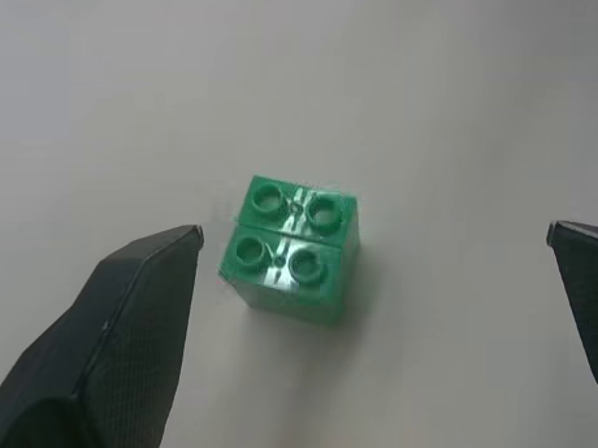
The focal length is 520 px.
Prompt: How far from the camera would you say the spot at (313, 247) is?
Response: 5.5 inches.

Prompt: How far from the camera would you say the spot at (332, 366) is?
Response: 6.2 inches.

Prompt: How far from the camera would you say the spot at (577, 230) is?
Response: 3.6 inches.

